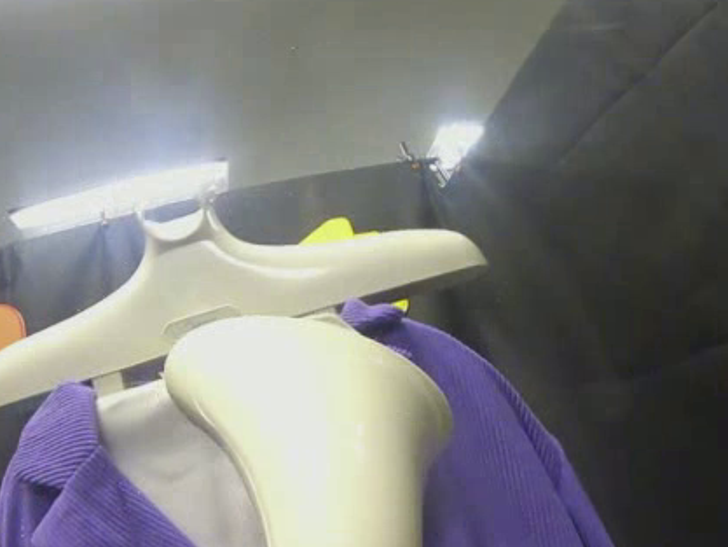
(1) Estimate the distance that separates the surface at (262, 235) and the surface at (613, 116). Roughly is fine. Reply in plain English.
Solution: The real-world distance between the surface at (262, 235) and the surface at (613, 116) is approximately 74 cm.
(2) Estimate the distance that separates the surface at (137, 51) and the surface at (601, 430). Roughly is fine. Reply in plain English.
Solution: The real-world distance between the surface at (137, 51) and the surface at (601, 430) is approximately 220 cm.
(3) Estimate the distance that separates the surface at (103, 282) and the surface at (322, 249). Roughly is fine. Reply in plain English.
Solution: The real-world distance between the surface at (103, 282) and the surface at (322, 249) is approximately 77 cm.
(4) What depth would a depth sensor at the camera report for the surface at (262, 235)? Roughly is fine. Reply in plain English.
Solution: The photo places the surface at (262, 235) at a depth of 120 cm.
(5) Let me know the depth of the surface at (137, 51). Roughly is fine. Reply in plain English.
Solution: From the lens, the surface at (137, 51) is about 203 cm away.
